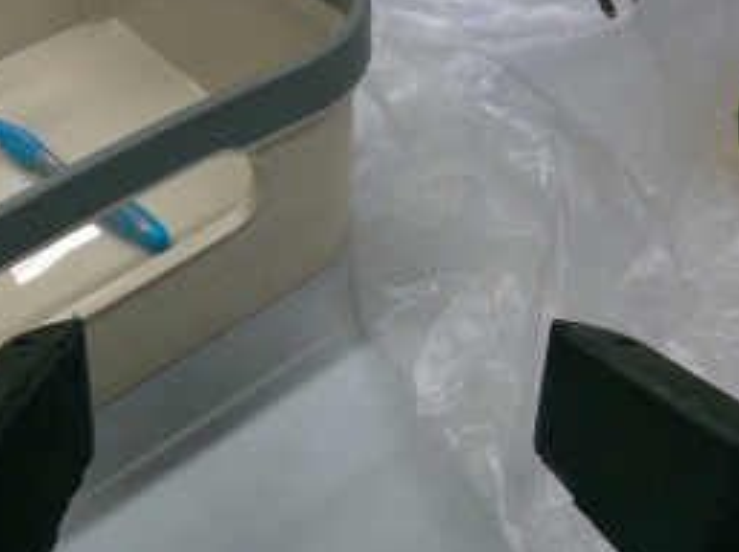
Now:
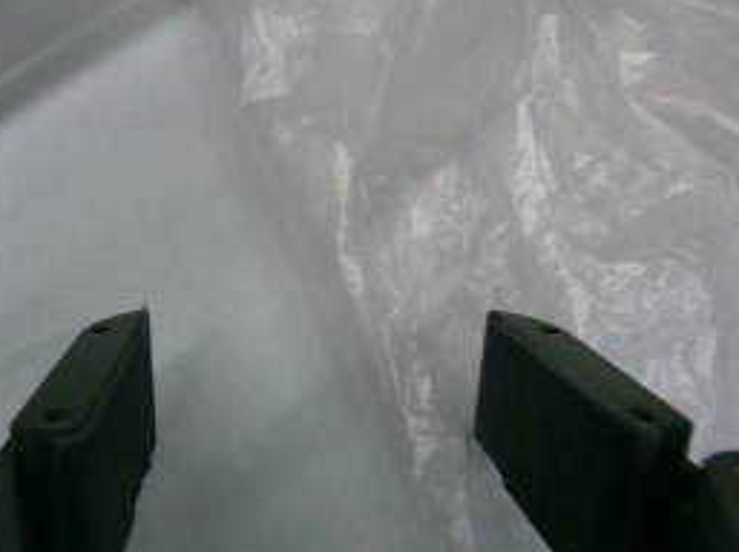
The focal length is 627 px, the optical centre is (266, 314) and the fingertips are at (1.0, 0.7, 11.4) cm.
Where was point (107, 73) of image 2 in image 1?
[314, 389]
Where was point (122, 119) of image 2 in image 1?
[326, 420]
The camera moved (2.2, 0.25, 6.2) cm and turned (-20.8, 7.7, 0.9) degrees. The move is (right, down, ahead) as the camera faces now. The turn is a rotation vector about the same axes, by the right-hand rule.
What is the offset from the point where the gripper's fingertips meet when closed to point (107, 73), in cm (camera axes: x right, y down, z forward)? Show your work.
Same point in image 1: (314, 389)
Lens distortion: small
Corrected for the turn = (314, 389) rotated by (20.8, -7.7, -0.9) degrees = (228, 158)
Disparity in x = 228 - 107 = 121 px
Pixels from centre = 228 - 266 = -38 px
Depth = (focal length · move right - pixels from centre · move ahead) / disparity = (627 · 2.2 - (-38) · 6.2) / 121 = (1379.4 - (-235.6)) / 121 = 1615 / 121 = 13.3 cm
Right of the camera = (x - centre x) · depth / focal length = (107 - 266) · 13.3 / 627 = -3.4 cm
Down from the camera = (y - centre y) · depth / focal length = (73 - 314) · 13.3 / 627 = -5.1 cm
Offset = (right, down, depth) - fingertips = (-3.4, -5.1, 13.3) - (1.0, 0.7, 11.4) = (-4.4, -5.8, 1.9) cm
If I closed now, would that point be between the fingertips? no
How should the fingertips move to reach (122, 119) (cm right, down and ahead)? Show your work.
Same point in image 1: (326, 420)
Lens distortion: small
Corrected for the turn = (326, 420) rotated by (20.8, -7.7, -0.9) degrees = (241, 189)
Disparity in x = 241 - 122 = 119 px
Pixels from centre = 241 - 266 = -25 px
Depth = (focal length · move right - pixels from centre · move ahead) / disparity = (627 · 2.2 - (-25) · 6.2) / 119 = (1379.4 - (-155)) / 119 = 1534.4 / 119 = 12.9 cm
Right of the camera = (x - centre x) · depth / focal length = (122 - 266) · 12.9 / 627 = -3.0 cm
Down from the camera = (y - centre y) · depth / focal length = (119 - 314) · 12.9 / 627 = -4.0 cm
Offset = (right, down, depth) - fingertips = (-3.0, -4.0, 12.9) - (1.0, 0.7, 11.4) = (-4.0, -4.7, 1.5) cm
If I closed now, would that point be between the fingertips? no
